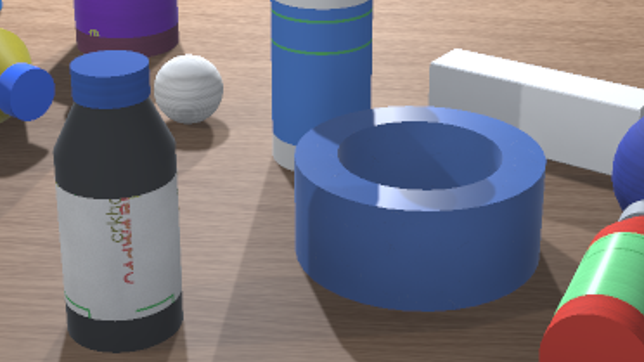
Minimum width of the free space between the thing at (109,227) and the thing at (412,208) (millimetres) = 61
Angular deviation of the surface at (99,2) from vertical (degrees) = 0
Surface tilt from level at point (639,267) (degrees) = 18
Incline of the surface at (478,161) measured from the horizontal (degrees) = 90
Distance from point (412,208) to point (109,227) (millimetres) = 124
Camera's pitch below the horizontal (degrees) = 26
